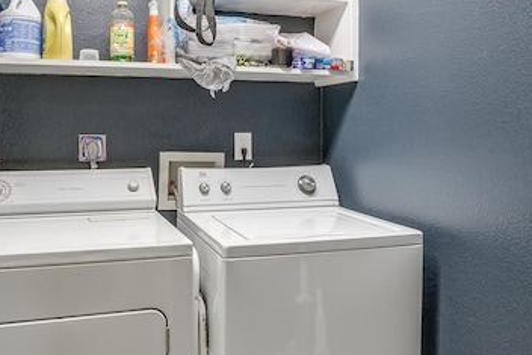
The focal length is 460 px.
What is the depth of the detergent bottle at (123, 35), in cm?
184.0
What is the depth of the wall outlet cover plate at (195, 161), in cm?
208.4
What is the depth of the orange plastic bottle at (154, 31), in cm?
187.9
